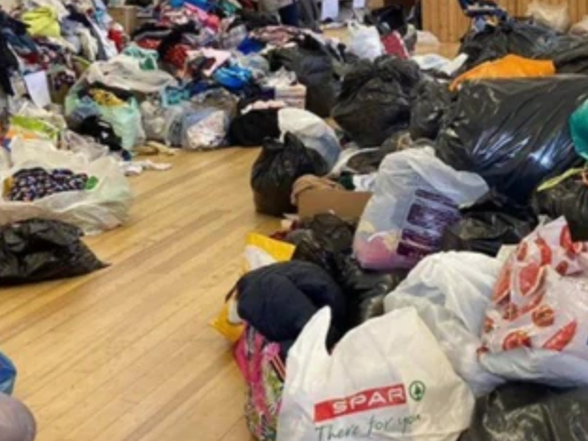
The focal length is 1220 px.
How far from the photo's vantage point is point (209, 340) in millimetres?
3648

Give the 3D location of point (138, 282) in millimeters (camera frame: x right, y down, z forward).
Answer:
(-546, 218, 4306)

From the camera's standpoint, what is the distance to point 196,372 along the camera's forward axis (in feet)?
11.1

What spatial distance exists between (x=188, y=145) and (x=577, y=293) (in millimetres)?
5110

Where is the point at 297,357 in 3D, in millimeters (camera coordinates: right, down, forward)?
(7, 246, 2183)

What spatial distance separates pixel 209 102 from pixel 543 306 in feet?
17.8

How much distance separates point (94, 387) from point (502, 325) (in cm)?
147

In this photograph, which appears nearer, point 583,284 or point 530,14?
point 583,284

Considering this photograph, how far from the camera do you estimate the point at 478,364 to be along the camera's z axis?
2.22m

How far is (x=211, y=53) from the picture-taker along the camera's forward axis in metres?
7.82

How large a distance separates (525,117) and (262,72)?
479 centimetres

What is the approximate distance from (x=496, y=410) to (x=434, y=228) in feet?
3.76

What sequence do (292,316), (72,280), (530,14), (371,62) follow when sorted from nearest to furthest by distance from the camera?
(292,316)
(72,280)
(371,62)
(530,14)

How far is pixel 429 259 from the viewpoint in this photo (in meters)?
2.51

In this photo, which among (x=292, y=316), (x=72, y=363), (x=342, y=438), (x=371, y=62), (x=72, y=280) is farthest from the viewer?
(x=371, y=62)

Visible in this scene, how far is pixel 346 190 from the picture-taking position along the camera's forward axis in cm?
452

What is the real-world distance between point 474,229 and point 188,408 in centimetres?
86

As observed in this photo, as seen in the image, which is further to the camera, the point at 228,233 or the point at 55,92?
the point at 55,92

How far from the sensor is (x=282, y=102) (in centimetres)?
736

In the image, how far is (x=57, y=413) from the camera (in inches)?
123

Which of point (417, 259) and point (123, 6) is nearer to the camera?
point (417, 259)

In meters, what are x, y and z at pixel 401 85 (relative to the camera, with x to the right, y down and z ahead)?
(0.51, -0.64, 5.78)

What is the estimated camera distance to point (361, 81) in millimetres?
5789
